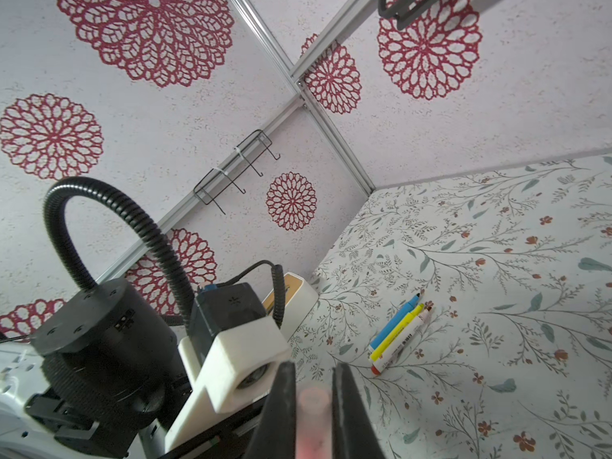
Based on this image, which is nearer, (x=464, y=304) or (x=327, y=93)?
(x=464, y=304)

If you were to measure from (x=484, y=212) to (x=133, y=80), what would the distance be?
0.818 meters

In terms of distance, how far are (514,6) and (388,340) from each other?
0.525 m

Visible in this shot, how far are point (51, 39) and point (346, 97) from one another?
0.673 m

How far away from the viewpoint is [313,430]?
0.268ft

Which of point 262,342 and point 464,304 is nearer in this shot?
point 262,342

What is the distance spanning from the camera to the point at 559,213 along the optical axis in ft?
1.283

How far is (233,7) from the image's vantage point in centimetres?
74.6

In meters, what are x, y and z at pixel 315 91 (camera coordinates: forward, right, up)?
(0.818, 0.030, 0.396)

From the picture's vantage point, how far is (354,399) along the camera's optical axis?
7.4cm

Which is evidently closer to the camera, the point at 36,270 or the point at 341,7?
the point at 341,7

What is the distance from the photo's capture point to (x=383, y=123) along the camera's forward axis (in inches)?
28.50

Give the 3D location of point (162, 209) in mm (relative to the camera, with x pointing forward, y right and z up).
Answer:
(684, -354, 46)

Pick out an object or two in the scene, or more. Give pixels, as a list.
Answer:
- clear pen cap (311, 425)

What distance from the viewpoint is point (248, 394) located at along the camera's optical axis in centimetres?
12.8

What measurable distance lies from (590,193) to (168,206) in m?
0.820

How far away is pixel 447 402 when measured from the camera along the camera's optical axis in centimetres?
32.7

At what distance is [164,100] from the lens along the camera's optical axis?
67.9 cm
